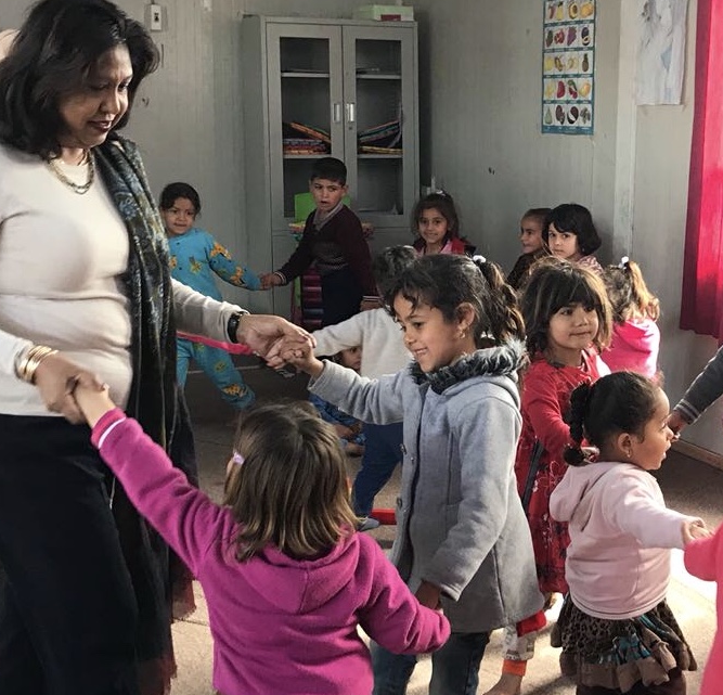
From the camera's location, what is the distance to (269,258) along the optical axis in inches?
275

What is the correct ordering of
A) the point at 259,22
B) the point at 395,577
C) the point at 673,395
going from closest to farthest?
1. the point at 395,577
2. the point at 673,395
3. the point at 259,22

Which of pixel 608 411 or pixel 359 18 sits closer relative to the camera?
pixel 608 411

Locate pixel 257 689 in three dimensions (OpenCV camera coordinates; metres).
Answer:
(-0.15, 0.49, 1.81)

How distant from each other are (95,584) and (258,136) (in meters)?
5.12

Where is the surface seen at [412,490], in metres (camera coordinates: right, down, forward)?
(0.09, 0.25, 2.21)

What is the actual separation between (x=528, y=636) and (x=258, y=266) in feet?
14.2

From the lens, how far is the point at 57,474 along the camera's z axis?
81.0 inches

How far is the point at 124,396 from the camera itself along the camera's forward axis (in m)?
2.14

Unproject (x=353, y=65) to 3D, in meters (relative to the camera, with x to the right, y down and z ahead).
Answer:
(-0.04, -1.54, 6.97)

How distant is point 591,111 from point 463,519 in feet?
13.0

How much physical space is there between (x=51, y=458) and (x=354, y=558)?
55 centimetres

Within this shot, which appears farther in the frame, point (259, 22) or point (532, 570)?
point (259, 22)

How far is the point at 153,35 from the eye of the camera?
6920 millimetres

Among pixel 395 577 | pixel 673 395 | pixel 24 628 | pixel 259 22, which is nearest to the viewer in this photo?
pixel 395 577

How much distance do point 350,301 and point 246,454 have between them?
4008 mm

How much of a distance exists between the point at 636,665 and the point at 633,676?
0.02 metres

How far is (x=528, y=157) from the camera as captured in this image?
247 inches

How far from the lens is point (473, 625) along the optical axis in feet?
7.19

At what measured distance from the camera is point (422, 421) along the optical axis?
7.22 ft

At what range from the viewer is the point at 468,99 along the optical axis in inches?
267

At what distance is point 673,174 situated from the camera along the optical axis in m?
5.22

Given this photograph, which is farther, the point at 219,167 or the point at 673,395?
the point at 219,167
